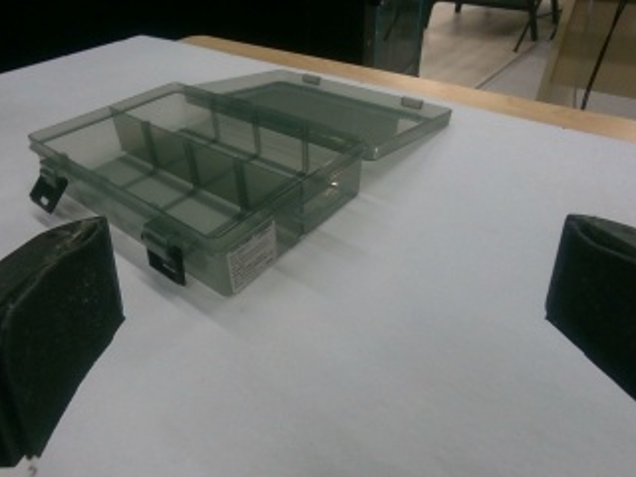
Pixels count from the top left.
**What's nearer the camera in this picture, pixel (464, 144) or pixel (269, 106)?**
pixel (464, 144)

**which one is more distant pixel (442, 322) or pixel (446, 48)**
pixel (446, 48)

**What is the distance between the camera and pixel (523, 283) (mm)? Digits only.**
228

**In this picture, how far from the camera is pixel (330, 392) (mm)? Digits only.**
181

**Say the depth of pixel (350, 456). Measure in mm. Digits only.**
160

